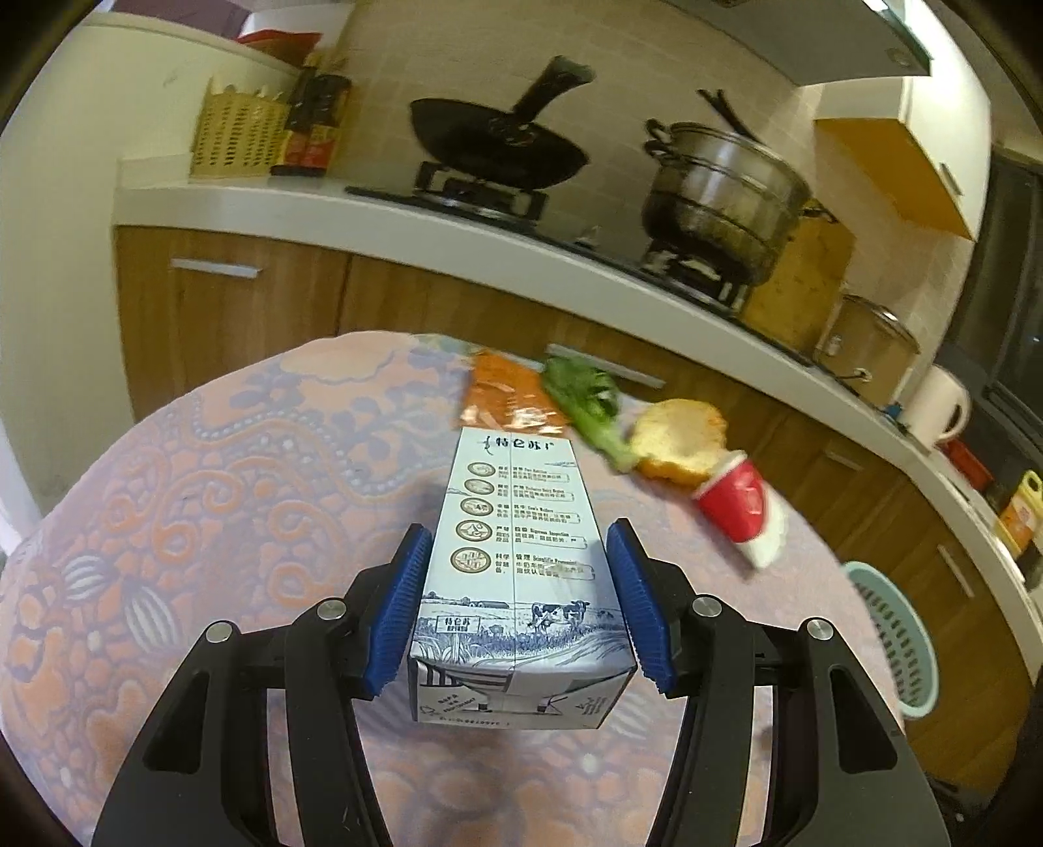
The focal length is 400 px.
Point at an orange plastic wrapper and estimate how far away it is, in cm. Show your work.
Location: (508, 398)
Opposite edges: (469, 386), (555, 404)
Size in the image = sqrt((555 - 469)^2 + (404 - 386)^2) = 88 px
Real size ≈ 6.4 cm
Distance = focal length * real size / size in the image = 400 * 6.4 / 88 = 29.1 cm
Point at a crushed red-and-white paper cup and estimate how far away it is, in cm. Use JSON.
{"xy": [744, 507], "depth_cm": 24.0}
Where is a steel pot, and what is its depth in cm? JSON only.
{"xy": [725, 201], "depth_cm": 50.9}
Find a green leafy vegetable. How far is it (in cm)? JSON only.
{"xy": [585, 392], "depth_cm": 30.7}
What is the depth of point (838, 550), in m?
0.68
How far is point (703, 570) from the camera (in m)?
0.23
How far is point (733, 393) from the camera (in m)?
0.46
